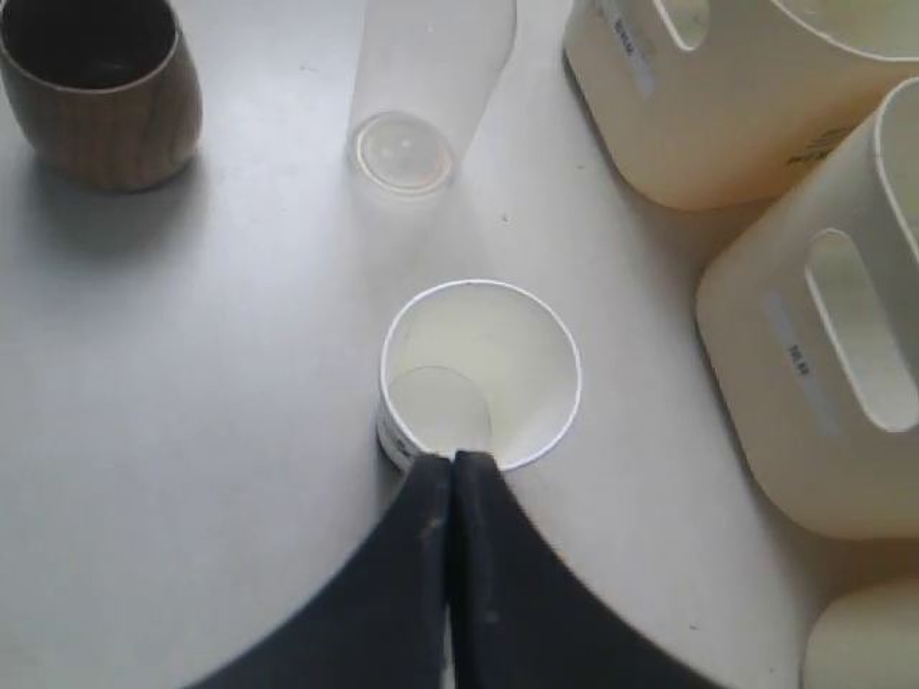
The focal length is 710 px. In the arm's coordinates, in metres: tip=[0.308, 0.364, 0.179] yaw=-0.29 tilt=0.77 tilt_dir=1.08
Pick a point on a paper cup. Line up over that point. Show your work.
Paper cup: pixel (480, 376)
Spot straight below the gripper: (354, 563)
Offset right in the picture ≈ 0.052 m
Offset up in the picture ≈ 0.082 m
Picture right, in the arm's axes = (cos(yaw), sin(yaw)) = (cos(-0.29), sin(-0.29)) = (0.958, -0.286)
Picture up, in the arm's axes = (-sin(yaw), cos(yaw)) = (0.286, 0.958)
Move = offset right × picture right + offset up × picture up = 0.052 × (0.958, -0.286) + 0.082 × (0.286, 0.958) = (0.073, 0.064) m
Goal = tip + move = (0.308, 0.364) + (0.073, 0.064) = (0.381, 0.428) m
Length of the move = √(0.073² + 0.064²) = 0.097 m
Lined up to begin with (within 0.02 m)? 0.097 ≥ 0.02, so no
